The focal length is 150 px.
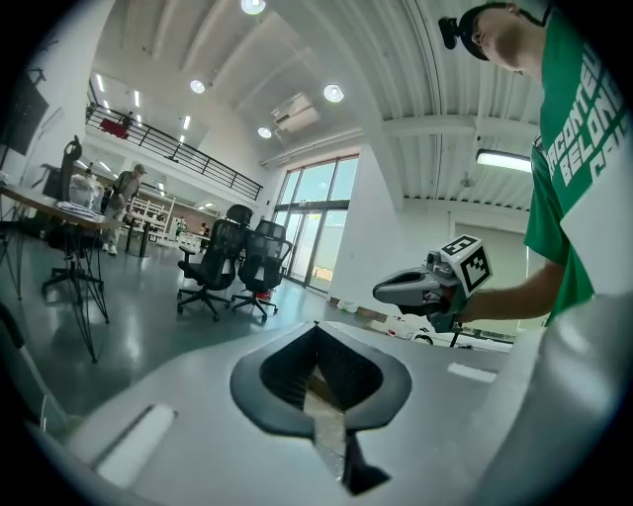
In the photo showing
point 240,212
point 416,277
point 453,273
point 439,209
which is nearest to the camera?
point 453,273

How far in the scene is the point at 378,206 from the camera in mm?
3270

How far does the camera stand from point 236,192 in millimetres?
5477

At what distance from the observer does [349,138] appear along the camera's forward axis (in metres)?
3.966

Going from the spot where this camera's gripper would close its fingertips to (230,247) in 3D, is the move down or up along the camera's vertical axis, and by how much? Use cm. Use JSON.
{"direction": "up", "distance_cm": 7.5}

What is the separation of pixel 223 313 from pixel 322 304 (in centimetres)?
204.0

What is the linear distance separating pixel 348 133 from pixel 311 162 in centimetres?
189.7

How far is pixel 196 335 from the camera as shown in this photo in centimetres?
93.3

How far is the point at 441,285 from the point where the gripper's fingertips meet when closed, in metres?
0.206

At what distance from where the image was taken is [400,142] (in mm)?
1558

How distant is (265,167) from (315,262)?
5414 millimetres

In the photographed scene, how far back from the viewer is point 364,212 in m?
3.446

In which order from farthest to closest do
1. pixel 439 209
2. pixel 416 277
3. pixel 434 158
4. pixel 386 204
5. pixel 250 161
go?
pixel 250 161
pixel 386 204
pixel 439 209
pixel 434 158
pixel 416 277

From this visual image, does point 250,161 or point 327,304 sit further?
point 250,161

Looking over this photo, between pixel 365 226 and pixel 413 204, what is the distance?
118.0 centimetres

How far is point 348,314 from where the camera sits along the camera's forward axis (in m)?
2.783

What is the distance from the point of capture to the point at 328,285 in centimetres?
398.9

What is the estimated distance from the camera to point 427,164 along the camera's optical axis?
1.728 meters

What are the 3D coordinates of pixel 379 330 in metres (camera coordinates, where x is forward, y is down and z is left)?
(2.554, 1.562, -1.217)

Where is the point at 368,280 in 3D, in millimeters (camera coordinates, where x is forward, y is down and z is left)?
(3103, 660, -1132)

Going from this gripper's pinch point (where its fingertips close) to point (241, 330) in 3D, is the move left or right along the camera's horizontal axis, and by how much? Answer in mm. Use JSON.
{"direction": "left", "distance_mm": 739}

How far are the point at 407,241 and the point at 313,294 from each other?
103.34 inches

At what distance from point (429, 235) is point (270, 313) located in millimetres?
3160

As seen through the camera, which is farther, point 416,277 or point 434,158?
point 434,158

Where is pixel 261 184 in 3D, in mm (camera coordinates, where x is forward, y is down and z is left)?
(6591, -3136, 2601)

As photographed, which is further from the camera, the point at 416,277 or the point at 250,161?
the point at 250,161

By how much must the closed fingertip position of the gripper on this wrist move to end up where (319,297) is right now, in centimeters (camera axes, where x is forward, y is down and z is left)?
(350.3, 114.8, -8.8)
